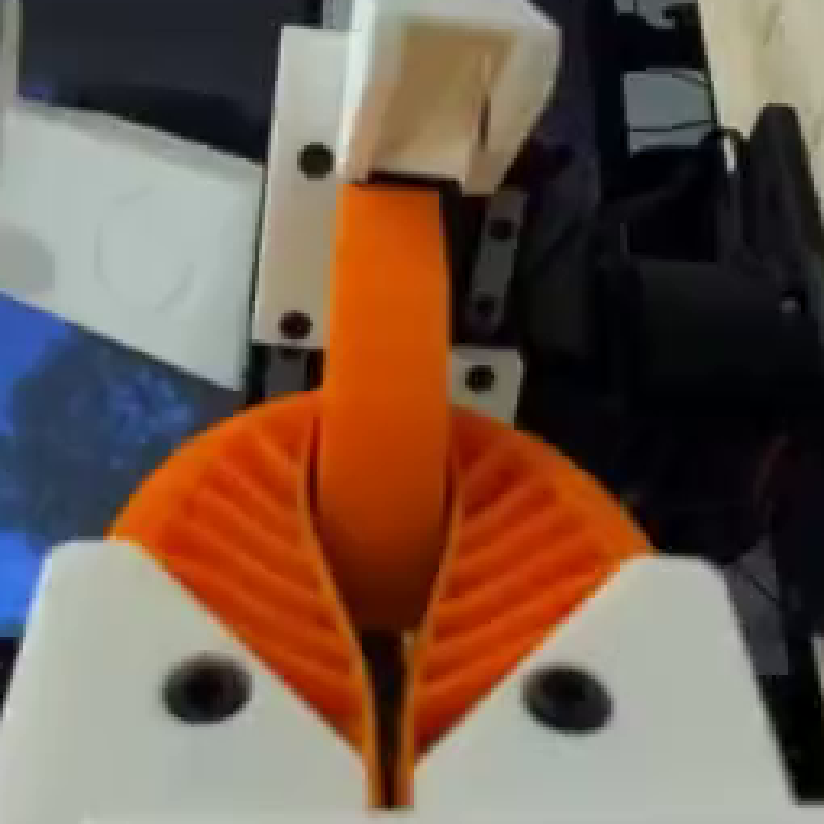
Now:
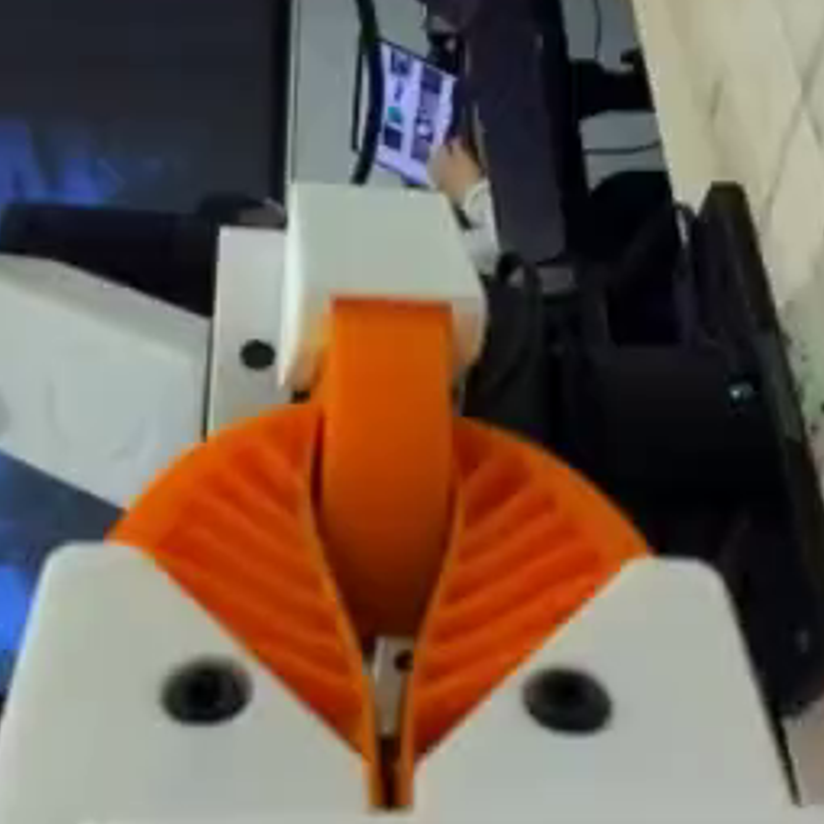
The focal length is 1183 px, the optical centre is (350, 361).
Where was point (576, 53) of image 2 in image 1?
[622, 5]
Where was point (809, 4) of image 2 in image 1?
out of view
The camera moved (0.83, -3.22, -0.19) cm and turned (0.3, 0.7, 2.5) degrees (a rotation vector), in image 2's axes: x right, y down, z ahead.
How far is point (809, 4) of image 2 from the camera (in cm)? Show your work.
In image 1: out of view, so can't triangulate
Estimated depth ≈ 38.5 cm
